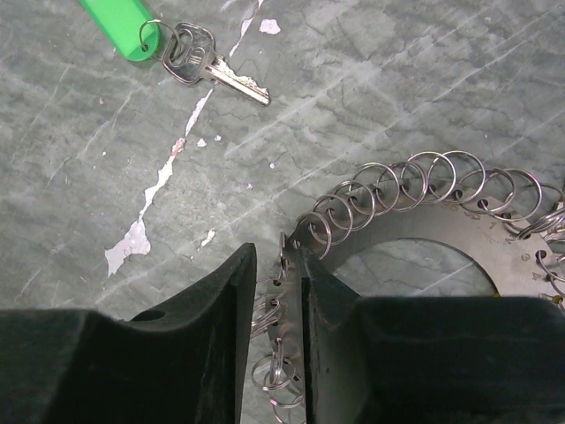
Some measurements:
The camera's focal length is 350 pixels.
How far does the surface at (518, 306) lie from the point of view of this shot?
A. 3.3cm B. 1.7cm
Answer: A
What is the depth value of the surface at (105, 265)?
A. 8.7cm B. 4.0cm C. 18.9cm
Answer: C
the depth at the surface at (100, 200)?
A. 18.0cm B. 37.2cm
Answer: A
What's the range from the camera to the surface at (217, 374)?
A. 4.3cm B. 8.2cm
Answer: B
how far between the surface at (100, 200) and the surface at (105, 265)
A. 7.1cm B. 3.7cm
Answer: B
